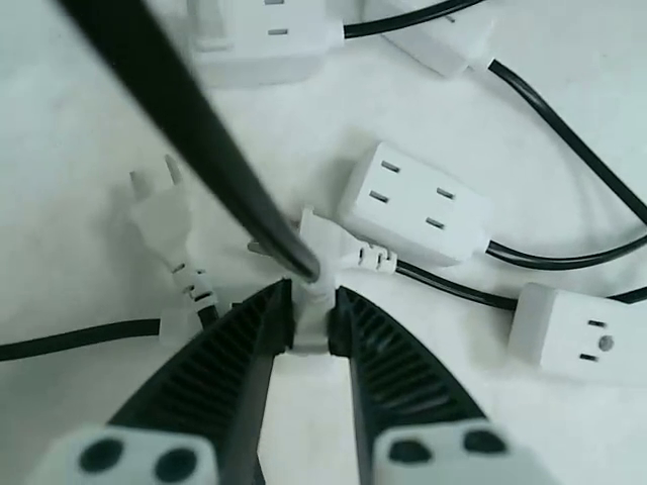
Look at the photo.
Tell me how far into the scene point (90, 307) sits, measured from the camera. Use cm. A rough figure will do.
about 16 centimeters
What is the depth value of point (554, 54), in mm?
about 210 millimeters
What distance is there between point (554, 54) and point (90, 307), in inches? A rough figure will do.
about 9 inches
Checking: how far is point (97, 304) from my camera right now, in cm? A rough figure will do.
about 16 centimeters
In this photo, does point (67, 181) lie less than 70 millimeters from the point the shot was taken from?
no
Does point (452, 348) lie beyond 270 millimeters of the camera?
no
